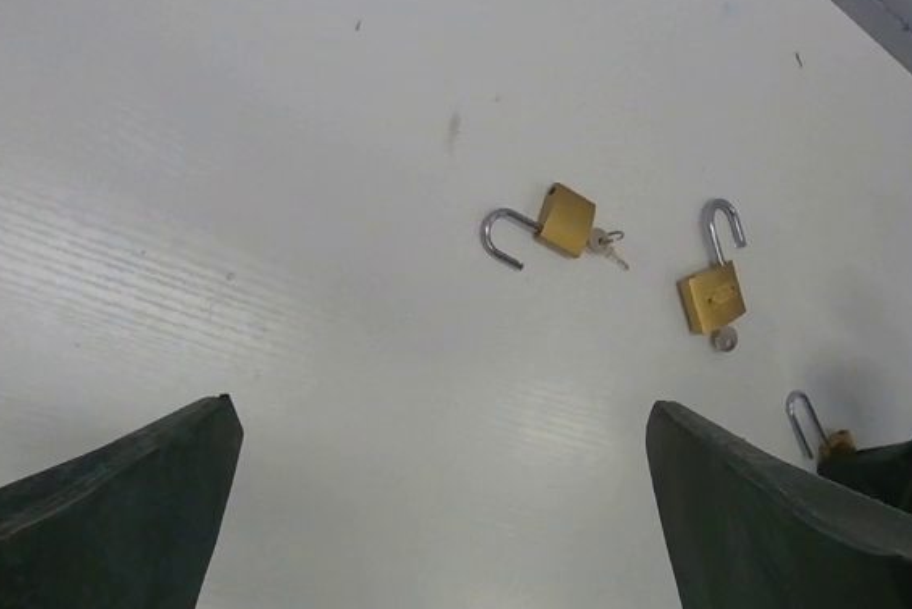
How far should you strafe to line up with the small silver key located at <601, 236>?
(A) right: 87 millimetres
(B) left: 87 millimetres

A

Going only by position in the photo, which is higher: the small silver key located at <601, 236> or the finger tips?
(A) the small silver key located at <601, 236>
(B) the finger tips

A

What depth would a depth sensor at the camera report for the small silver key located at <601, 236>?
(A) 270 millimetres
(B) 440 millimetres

B

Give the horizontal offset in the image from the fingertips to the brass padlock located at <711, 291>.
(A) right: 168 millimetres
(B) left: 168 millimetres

A

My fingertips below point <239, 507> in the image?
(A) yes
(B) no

B

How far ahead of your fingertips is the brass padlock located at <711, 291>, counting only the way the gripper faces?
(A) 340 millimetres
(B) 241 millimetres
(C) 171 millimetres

B

